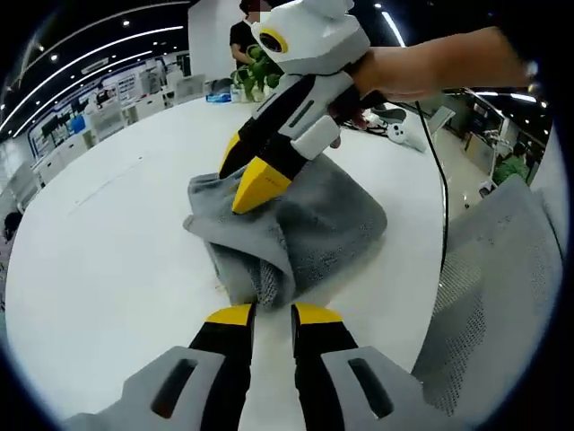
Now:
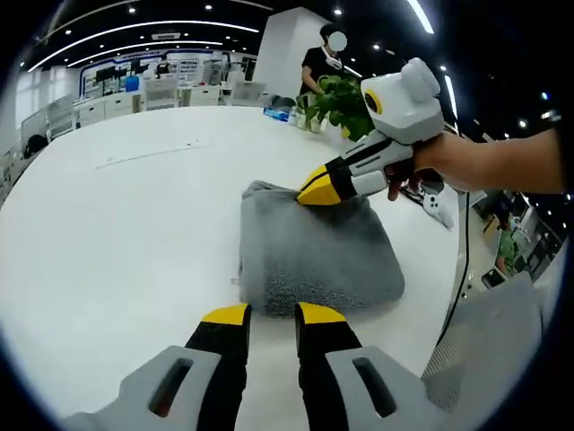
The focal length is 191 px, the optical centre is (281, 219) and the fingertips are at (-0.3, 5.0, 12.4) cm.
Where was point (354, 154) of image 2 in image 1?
[268, 109]
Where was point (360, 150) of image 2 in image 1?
[271, 102]
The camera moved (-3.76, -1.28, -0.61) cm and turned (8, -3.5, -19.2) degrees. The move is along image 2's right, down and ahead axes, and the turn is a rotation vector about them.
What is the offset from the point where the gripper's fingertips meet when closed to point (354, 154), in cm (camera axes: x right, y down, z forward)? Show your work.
In image 1: (268, 109)
Lens distortion: too large to triangulate
Depth ≈ 20.2 cm
Right of the camera ≈ 8.6 cm
Down from the camera ≈ -7.5 cm
Offset = (right, down, depth) − fingertips = (8.6, -7.5, 20.2) − (-0.3, 5.0, 12.4) = (8.9, -12.5, 7.8) cm
Between the fingers? no
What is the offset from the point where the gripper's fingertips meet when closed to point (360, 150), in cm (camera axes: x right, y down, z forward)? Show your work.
In image 1: (271, 102)
Lens distortion: too large to triangulate
Depth ≈ 19.8 cm
Right of the camera ≈ 9.2 cm
Down from the camera ≈ -8.0 cm
Offset = (right, down, depth) − fingertips = (9.2, -8.0, 19.8) − (-0.3, 5.0, 12.4) = (9.5, -13.0, 7.4) cm
Between the fingers? no
